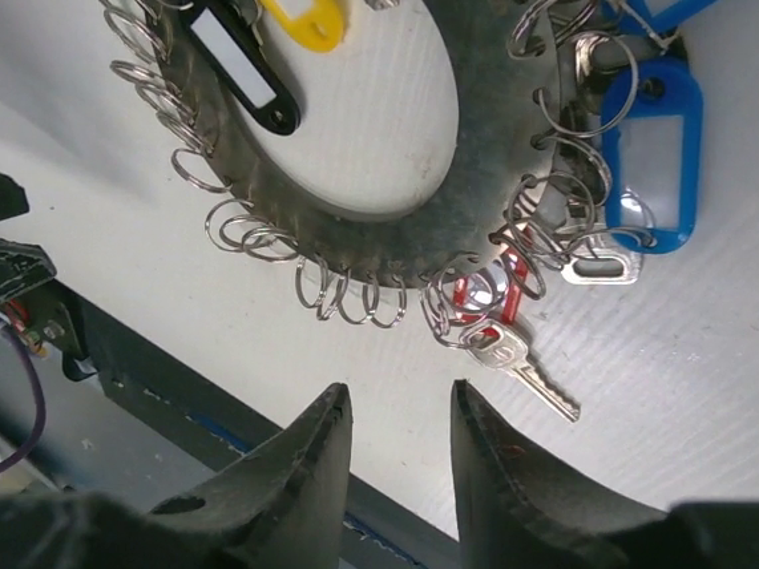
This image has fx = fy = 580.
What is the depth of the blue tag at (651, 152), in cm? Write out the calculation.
Actual size ≈ 4.7 cm
Endpoints: (646, 251), (656, 60)
Size in the image = sqrt((656 - 646)^2 + (251 - 60)^2) = 191 px
Distance from the camera = focal length * actual size / size in the image = 580 * 4.7 / 191 = 14.3 cm
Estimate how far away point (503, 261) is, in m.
0.176
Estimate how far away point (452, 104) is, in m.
0.154
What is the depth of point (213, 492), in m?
0.078
